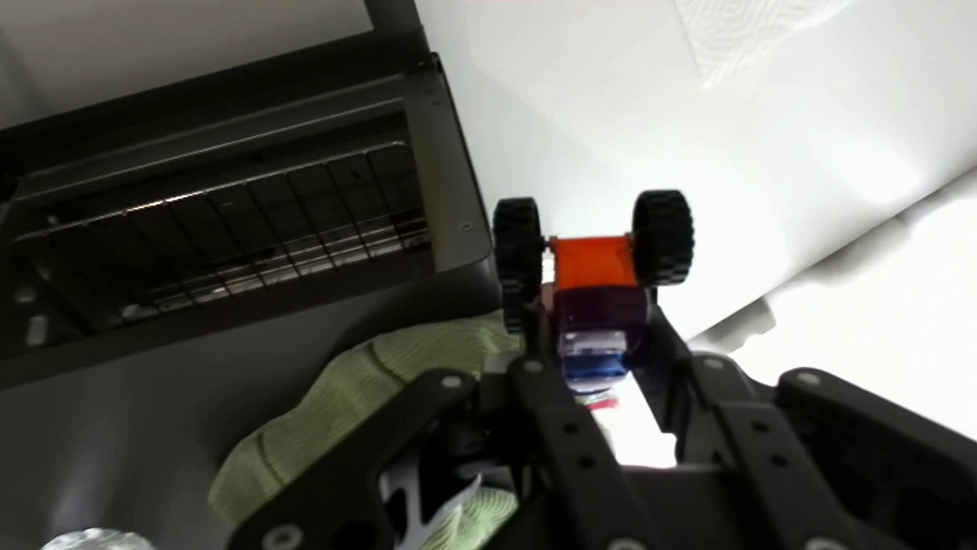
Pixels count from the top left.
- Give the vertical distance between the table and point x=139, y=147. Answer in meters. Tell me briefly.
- Its height is 0.03 metres.
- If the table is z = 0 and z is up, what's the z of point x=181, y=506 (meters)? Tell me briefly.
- It's 0.20 metres up.
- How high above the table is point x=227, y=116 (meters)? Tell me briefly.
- It's 0.03 metres up.
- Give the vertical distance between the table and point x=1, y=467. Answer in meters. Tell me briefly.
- Its height is 0.20 metres.
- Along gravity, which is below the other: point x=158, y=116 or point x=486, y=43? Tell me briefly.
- It's point x=486, y=43.
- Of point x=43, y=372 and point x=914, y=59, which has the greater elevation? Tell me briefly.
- It's point x=43, y=372.
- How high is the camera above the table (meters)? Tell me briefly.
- The camera is at 0.38 metres.
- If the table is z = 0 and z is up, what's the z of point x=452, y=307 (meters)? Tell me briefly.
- Its height is 0.20 metres.
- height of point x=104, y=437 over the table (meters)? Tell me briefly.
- It's 0.20 metres up.
